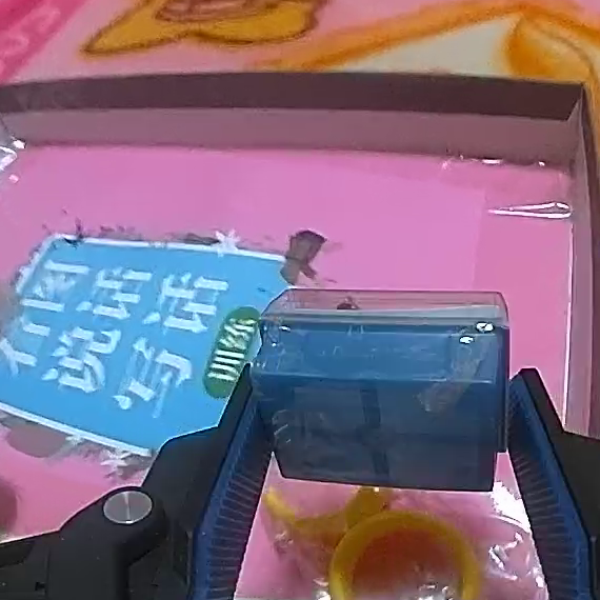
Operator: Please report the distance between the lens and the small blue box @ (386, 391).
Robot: The depth is 3.9 inches.
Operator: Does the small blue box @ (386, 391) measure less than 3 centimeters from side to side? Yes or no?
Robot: no
